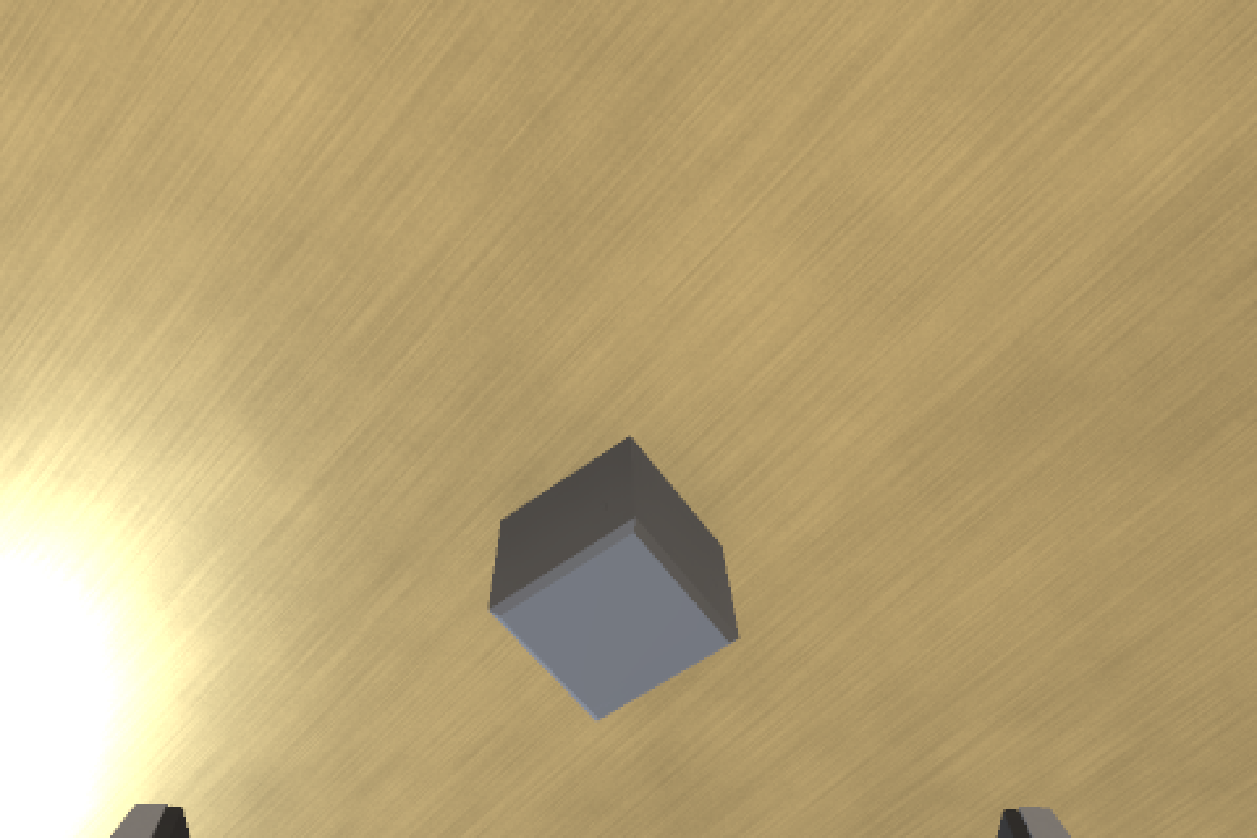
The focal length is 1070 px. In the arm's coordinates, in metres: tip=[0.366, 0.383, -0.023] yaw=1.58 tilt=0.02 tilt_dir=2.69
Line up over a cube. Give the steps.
Cube: pixel (611, 582)
Going straight down, the gripper lands at: (595, 596)
Offset right in the picture ≈ 0.003 m
Offset up in the picture ≈ 0.003 m
Picture right, in the arm's axes = (cos(yaw), sin(yaw)) = (cos(1.58), sin(1.58)) = (-0.009, 1.000)
Picture up, in the arm's axes = (-sin(yaw), cos(yaw)) = (-1.000, -0.009)
Move = offset right × picture right + offset up × picture up = 0.003 × (-0.009, 1.000) + 0.003 × (-1.000, -0.009) = (-0.003, 0.003) m
Goal = tip + move = (0.366, 0.383) + (-0.003, 0.003) = (0.363, 0.386) m
Distance to move = √((-0.003)² + 0.003²) = 0.004 m
Lined up to begin with (within 0.02 m)? 0.004 < 0.02, so yes
